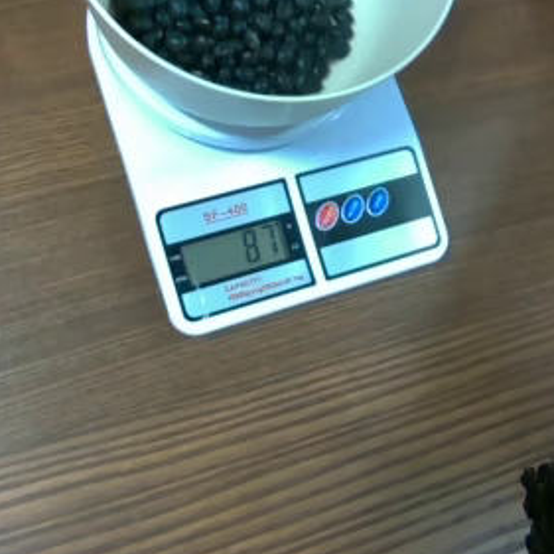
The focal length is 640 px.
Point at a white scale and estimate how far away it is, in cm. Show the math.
Position in the image: (292, 213)
Opposite edges: (129, 181), (400, 98)
Span in pixels = √((400 - 129)² + (181 - 98)²) = 283 px
True span ≈ 15.0 cm
Depth = focal length × true span / span in pixels = 640 × 15.0 / 283 = 33.9 cm
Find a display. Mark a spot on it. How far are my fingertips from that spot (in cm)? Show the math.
Where the fingertips would meet: at (241, 497), depth ≈ 9.5 cm
Display: at (235, 253), depth ≈ 31.1 cm
Forward = object depth - fingertip depth = 31.1 - 9.5 = 21.6 cm
Right of the fingertips ≈ -0.5 cm
Down from the fingertips ≈ -4.3 cm
Straight-line distance = √(forward² + right² + down²) = √(21.6² + (-0.5)² + (-4.3)²) = 22.0 cm
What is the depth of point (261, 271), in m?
0.314
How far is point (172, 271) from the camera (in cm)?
30.4
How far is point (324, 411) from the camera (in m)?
0.324
